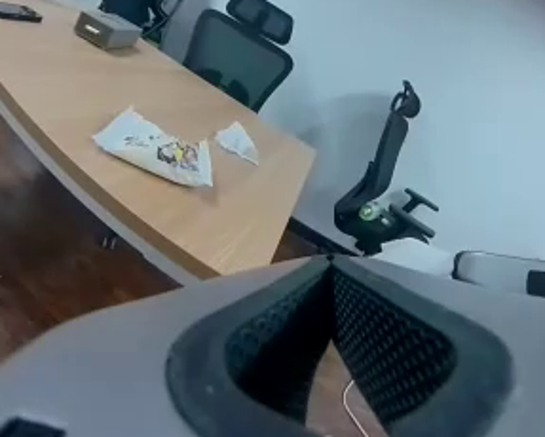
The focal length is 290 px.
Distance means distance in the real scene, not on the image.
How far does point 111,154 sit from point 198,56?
1067 mm

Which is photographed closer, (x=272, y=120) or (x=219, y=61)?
(x=219, y=61)

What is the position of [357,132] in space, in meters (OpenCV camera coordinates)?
(0.539, -0.532, 1.697)

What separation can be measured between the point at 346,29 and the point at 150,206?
1.674 metres

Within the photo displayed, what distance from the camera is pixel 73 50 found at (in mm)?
555

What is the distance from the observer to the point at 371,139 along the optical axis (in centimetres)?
169.8

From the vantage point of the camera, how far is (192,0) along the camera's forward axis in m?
1.573

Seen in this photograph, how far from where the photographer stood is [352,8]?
1375 millimetres

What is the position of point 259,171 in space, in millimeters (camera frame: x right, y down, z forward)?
(-30, -98, 616)

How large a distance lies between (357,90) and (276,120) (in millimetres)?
568

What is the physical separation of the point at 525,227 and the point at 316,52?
198.9 cm

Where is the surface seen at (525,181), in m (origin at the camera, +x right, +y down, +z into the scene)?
(1.746, -0.133, 1.558)

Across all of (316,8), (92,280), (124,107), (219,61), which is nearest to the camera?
(124,107)

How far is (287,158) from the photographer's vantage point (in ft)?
2.574

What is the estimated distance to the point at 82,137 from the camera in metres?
0.372

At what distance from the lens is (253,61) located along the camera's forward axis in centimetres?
127.0

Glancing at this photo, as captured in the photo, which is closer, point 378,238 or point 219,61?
point 219,61

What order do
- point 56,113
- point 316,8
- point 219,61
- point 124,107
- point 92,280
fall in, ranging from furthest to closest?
point 316,8 > point 219,61 > point 92,280 > point 124,107 > point 56,113

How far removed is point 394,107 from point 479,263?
1463 millimetres

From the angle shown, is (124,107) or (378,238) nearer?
(124,107)

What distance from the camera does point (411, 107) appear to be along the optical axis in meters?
1.384

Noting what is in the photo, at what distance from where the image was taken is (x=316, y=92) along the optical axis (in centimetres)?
165.0

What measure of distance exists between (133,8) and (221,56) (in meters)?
0.652
